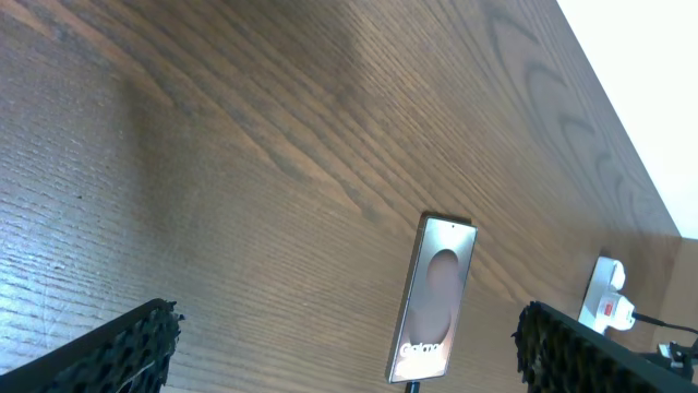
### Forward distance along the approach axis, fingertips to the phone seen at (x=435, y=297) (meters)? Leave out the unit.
0.207

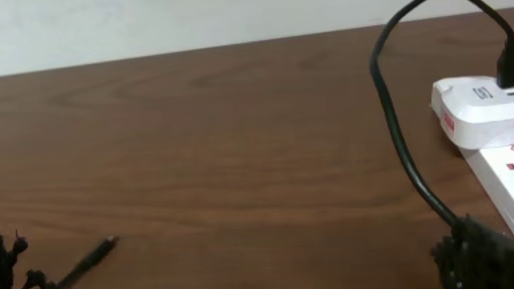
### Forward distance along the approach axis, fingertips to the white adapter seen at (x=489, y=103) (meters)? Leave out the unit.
0.210

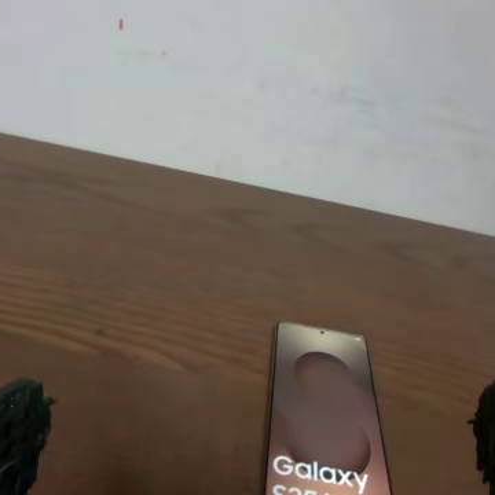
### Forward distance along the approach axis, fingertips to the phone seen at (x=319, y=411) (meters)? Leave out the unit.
0.147

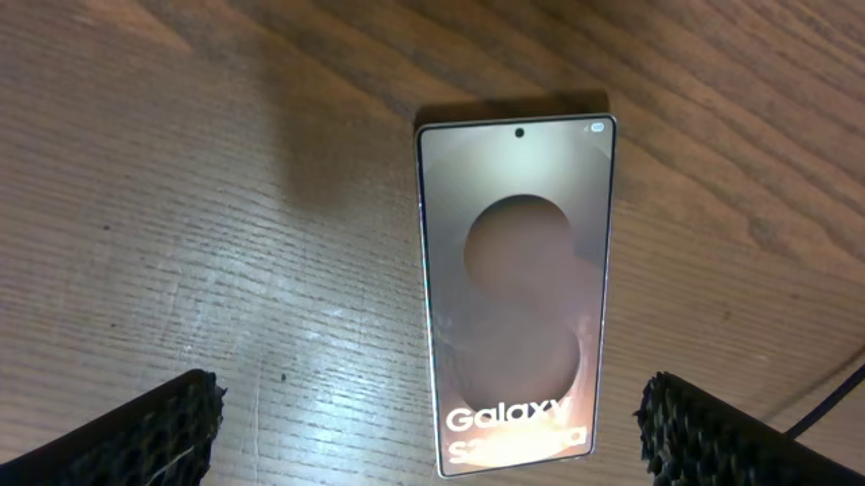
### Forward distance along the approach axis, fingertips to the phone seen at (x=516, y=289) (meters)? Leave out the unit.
0.084

